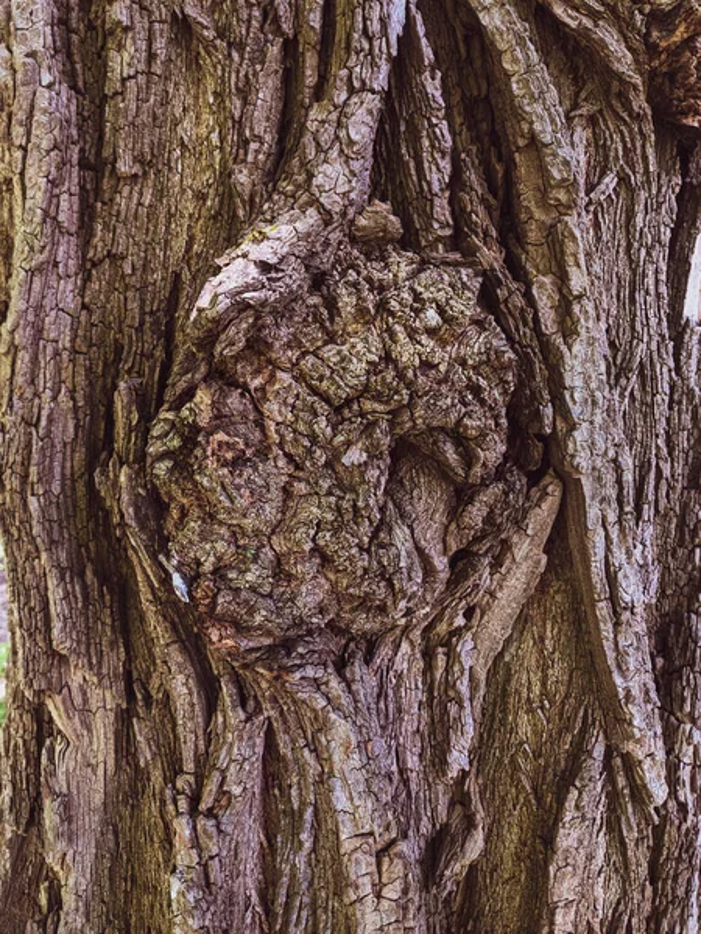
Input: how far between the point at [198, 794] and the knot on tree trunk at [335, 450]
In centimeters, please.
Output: Approximately 24.8 cm.
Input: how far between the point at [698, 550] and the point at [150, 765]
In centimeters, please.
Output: Approximately 41.9 cm.
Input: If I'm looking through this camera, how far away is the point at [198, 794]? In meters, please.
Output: It's 0.671 m away.
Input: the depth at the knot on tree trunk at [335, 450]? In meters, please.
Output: It's about 0.643 m away.
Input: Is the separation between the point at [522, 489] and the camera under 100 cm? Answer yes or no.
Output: Yes.
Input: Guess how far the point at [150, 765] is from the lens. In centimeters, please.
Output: Around 68.7 cm.
